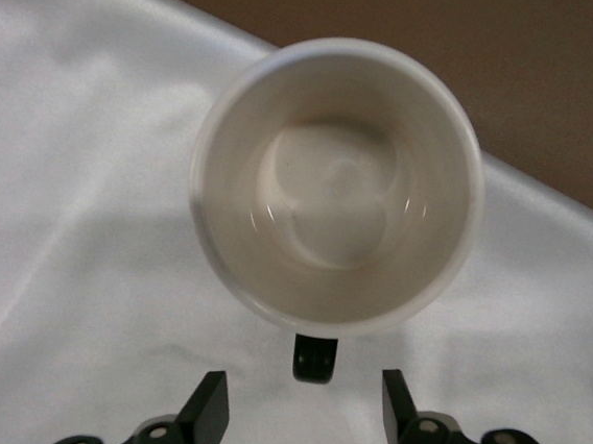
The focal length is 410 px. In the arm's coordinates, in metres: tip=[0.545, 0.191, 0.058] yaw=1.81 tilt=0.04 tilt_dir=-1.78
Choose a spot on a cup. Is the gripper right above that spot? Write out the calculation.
Cup: at (336, 180)
Spot straight below the gripper: (304, 385)
Error right in the image ≈ 0.013 m
Error up in the image ≈ 0.085 m
Image right, in the arm's axes = (cos(yaw), sin(yaw)) = (cos(1.81), sin(1.81)) = (-0.237, 0.972)
Image up, in the arm's axes = (-sin(yaw), cos(yaw)) = (-0.972, -0.237)
Move = error right * image right + error up * image up = 0.013 * (-0.237, 0.972) + 0.085 * (-0.972, -0.237) = (-0.086, -0.008) m
Target = tip + move = (0.545, 0.191) + (-0.086, -0.008) = (0.459, 0.183) m
Distance to move = sqrt((-0.086)^2 + (-0.008)^2) = 0.086 m
Lined up (within 0.02 m)? 0.086 >= 0.02, so no
